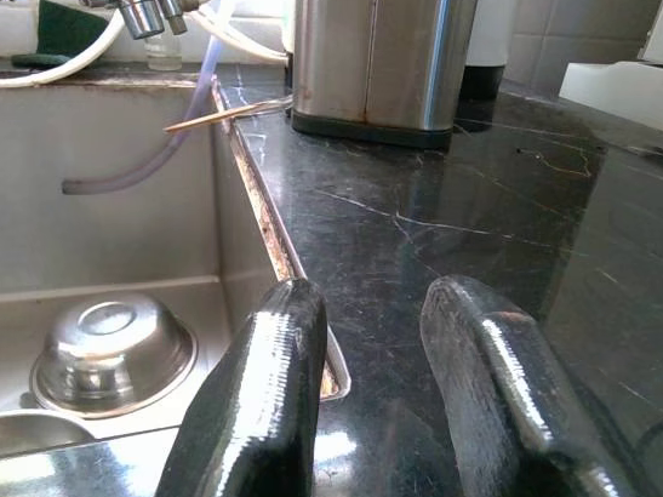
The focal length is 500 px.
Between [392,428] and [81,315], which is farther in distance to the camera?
[81,315]

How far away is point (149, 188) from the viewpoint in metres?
0.51

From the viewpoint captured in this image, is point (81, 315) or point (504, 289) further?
point (81, 315)

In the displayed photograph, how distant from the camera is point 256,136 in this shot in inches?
12.48

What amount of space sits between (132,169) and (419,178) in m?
0.34

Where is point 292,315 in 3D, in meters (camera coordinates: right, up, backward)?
(-0.006, -0.011, -0.080)

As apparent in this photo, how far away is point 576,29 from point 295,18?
48.4 cm

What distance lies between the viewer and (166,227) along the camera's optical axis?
0.53 metres

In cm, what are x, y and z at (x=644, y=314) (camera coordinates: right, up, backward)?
(10.7, -2.3, -16.3)

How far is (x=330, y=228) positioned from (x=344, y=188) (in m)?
0.05

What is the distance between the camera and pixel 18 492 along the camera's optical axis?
9.0 centimetres

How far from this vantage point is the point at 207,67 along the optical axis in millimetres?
463

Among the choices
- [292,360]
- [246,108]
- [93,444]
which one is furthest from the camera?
[246,108]

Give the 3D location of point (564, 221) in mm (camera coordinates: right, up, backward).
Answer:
(109, 13, -226)

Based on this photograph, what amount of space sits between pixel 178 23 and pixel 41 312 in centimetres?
34.3

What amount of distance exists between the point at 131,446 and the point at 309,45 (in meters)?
0.27

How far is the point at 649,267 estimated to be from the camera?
7.68 inches

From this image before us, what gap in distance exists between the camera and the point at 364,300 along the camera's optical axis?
157mm

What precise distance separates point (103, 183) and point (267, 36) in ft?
0.73

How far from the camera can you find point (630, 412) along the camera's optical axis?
0.12m

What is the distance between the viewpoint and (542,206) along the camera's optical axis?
0.24m

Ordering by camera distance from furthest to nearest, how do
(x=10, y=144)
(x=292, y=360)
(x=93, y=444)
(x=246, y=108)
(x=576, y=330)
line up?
1. (x=10, y=144)
2. (x=246, y=108)
3. (x=576, y=330)
4. (x=93, y=444)
5. (x=292, y=360)

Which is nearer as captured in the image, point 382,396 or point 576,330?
point 382,396
